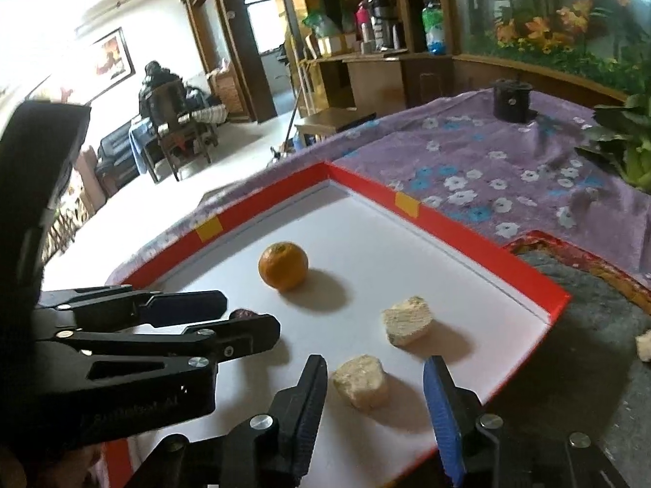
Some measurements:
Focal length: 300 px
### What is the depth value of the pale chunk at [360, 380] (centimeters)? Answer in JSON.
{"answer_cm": 13.5}

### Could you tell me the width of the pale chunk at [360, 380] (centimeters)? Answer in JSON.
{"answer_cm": 2.3}

